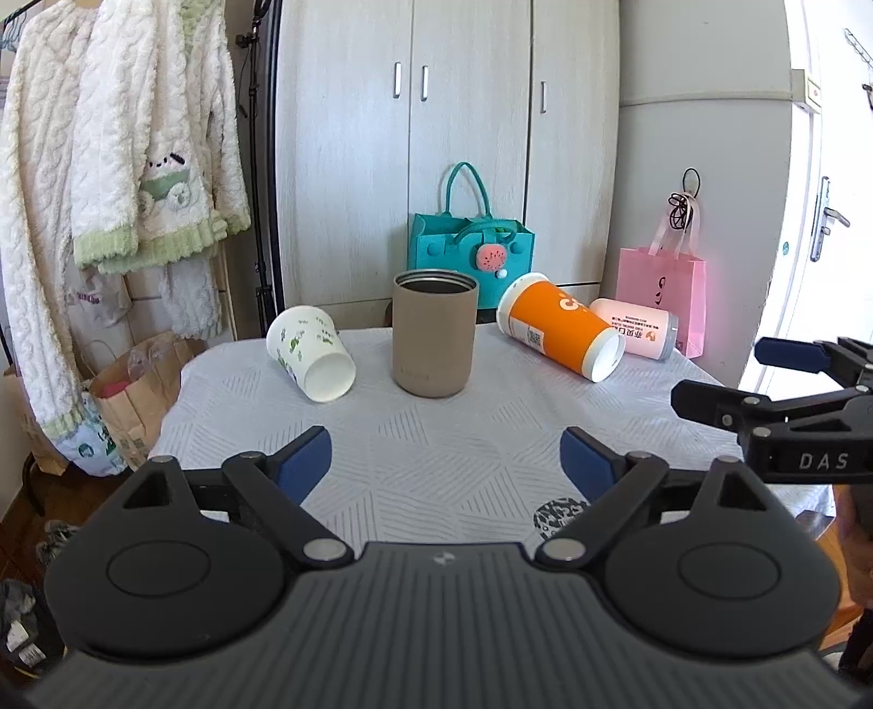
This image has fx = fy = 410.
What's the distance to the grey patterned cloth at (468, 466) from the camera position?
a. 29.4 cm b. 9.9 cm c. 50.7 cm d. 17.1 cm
a
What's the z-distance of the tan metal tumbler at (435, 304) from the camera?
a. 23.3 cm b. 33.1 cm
b
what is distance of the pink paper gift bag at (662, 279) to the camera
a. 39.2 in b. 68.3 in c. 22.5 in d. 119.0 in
a
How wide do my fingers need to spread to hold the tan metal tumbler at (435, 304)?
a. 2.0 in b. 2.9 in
b
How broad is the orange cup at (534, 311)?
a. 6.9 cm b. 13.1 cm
a
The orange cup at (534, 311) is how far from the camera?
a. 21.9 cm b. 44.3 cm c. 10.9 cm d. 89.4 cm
b
